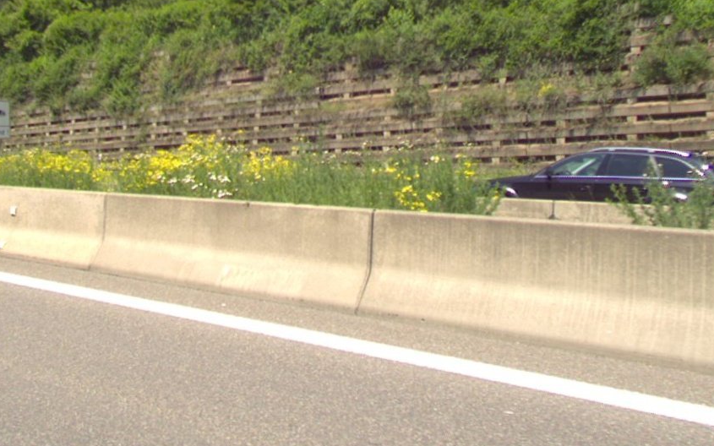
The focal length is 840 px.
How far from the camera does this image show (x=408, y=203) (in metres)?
8.00

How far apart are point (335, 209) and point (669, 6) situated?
24838 millimetres

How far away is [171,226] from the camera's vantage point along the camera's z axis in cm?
831

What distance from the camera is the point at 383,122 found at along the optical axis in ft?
113

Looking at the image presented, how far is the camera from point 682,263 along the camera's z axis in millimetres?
5603

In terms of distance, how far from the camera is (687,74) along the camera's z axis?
27712 millimetres

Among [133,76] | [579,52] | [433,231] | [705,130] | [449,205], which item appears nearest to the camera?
[433,231]

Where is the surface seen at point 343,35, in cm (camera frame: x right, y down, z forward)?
(-58, -793, 3640)

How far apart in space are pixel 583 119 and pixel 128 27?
86.8ft

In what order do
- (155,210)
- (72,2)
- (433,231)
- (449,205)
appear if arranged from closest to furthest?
1. (433,231)
2. (449,205)
3. (155,210)
4. (72,2)

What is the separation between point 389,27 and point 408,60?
1.98 metres

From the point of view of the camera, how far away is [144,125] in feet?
141

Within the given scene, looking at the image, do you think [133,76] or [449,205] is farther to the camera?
[133,76]

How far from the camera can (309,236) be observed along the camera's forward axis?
7254 millimetres

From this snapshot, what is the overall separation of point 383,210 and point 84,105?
4105 centimetres

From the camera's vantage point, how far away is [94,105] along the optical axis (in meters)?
45.5

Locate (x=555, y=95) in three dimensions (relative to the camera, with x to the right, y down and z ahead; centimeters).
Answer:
(685, -438, 3001)

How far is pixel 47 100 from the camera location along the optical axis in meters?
48.3

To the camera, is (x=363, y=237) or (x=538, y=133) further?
(x=538, y=133)

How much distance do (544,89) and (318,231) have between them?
2430cm

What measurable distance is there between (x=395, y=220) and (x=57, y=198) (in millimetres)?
4550

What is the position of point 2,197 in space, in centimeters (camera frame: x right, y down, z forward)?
(-441, -29, 1012)

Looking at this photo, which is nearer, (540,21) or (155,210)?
(155,210)
